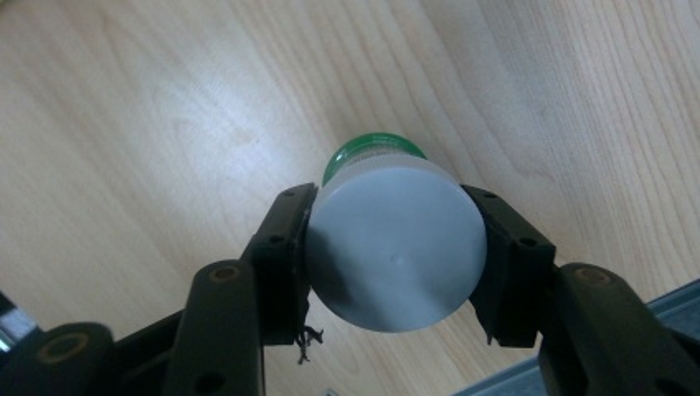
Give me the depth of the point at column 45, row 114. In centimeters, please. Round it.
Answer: 15 cm
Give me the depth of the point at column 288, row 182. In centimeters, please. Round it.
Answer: 16 cm
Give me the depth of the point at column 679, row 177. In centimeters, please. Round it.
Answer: 17 cm
